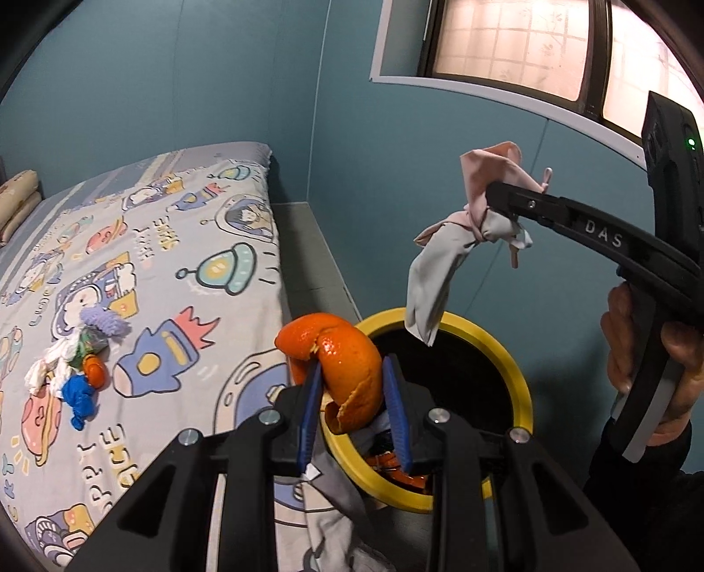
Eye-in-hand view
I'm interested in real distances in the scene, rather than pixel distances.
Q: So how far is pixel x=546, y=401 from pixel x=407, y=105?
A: 72.3 cm
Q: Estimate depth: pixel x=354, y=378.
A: 11.1 cm
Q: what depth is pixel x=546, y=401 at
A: 33.0 cm
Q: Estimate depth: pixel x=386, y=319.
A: 36.3 cm
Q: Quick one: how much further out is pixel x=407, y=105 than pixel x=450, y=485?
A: 50.6 cm
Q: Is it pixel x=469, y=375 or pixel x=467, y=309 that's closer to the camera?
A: pixel x=469, y=375
